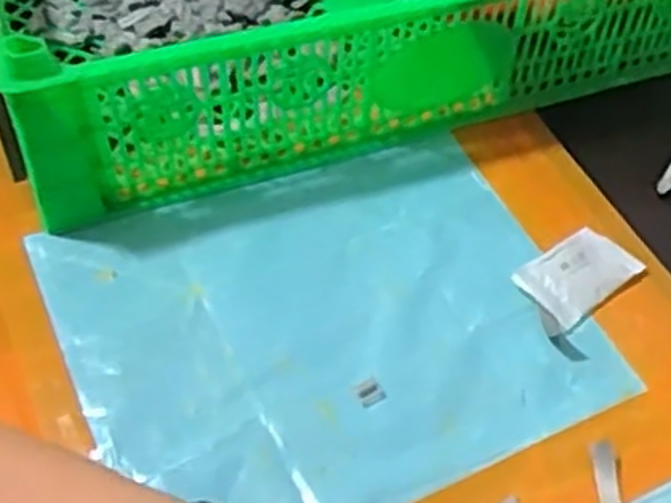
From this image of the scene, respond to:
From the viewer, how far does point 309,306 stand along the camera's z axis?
0.478 m

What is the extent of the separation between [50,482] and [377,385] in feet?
0.511

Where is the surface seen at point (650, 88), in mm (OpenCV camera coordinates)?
(199, -103, 595)

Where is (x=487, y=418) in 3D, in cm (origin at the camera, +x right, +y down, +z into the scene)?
(7.0, 7.7, 43.5)

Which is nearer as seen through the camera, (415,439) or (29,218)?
(415,439)

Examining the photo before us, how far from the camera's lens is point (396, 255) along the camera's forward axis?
499 mm

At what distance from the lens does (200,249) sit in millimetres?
497

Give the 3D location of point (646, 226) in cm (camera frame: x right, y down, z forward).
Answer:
(17.3, -1.4, 52.5)

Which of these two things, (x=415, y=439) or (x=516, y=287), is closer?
(x=415, y=439)

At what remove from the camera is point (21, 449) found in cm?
36.7

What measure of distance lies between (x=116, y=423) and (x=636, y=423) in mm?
237

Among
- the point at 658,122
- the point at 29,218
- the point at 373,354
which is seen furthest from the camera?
the point at 658,122

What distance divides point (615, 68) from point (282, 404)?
318mm

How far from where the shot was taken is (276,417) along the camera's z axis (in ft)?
1.435

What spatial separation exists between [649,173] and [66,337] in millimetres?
331

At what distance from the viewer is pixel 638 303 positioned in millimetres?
482

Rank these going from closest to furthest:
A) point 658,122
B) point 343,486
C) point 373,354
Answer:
1. point 343,486
2. point 373,354
3. point 658,122

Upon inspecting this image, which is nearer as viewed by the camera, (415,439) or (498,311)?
(415,439)

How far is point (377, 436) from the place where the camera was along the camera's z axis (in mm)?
429

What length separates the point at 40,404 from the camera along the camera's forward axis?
0.437 metres

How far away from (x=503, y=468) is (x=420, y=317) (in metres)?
0.090

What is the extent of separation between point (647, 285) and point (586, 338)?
0.175 ft

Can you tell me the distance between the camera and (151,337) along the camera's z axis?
1.507 ft
